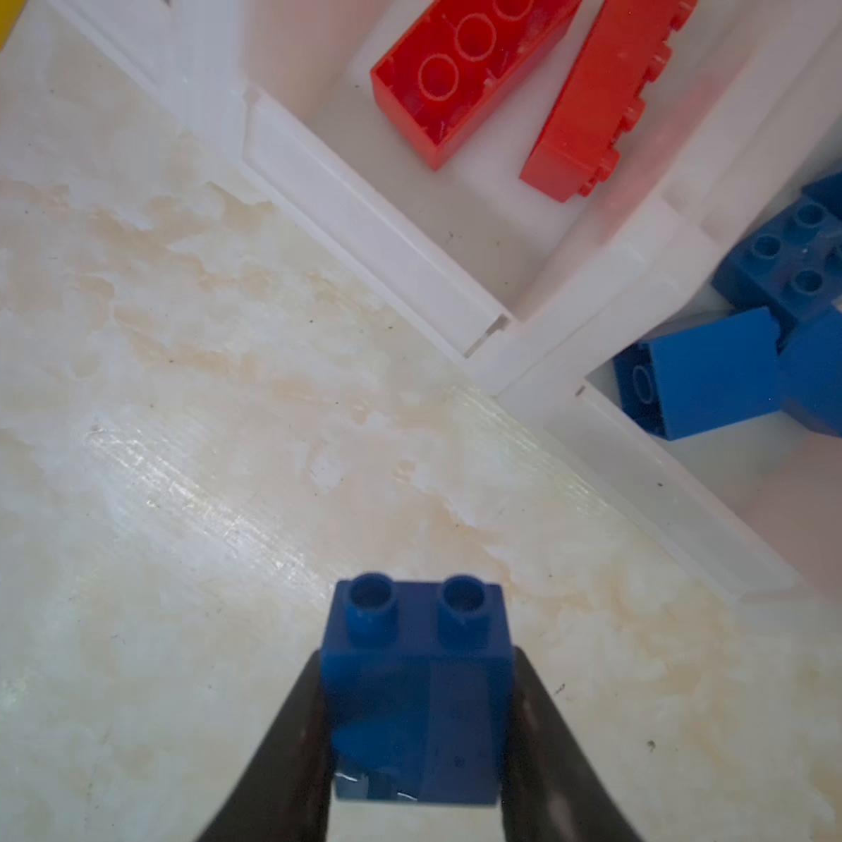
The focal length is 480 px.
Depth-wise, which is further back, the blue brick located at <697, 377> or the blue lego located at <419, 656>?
The blue brick
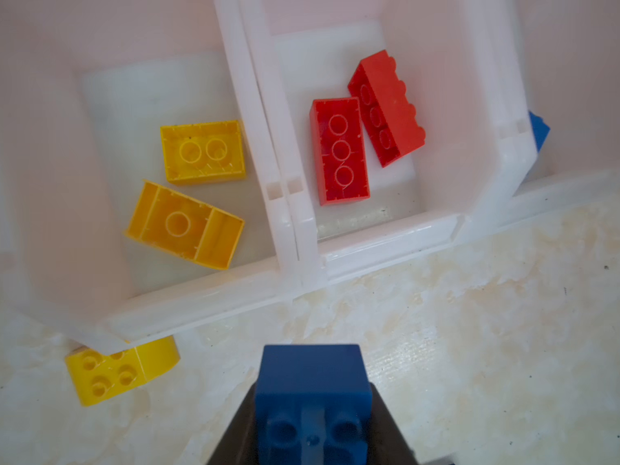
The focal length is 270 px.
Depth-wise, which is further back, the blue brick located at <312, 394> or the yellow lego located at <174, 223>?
The yellow lego
